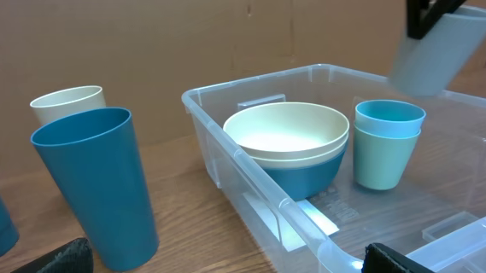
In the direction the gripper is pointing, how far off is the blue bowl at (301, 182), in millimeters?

220

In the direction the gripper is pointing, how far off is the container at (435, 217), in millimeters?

191

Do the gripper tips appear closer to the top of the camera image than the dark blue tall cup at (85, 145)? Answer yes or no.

No

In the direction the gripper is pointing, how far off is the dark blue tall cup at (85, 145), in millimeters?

138

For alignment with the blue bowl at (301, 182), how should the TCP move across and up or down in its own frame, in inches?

right 3.5, down 4.2

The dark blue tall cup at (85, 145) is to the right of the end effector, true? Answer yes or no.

No

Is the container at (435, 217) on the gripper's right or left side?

right

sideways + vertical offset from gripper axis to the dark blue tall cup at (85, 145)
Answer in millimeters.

left 119, down 22

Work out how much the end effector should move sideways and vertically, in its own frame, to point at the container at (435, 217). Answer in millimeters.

right 245, down 140

